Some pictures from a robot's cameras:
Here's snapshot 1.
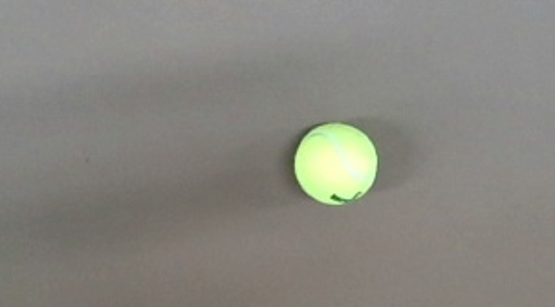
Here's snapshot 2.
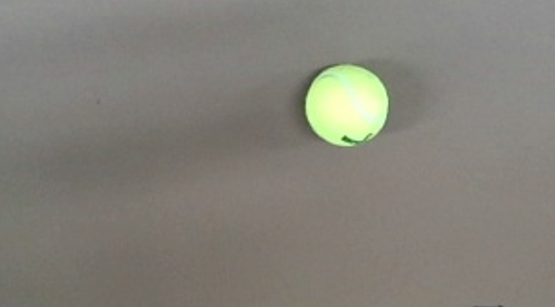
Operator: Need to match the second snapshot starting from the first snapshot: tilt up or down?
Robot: Down.
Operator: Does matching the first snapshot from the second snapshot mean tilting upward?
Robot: Yes.
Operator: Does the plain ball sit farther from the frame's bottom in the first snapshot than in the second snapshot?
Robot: No.
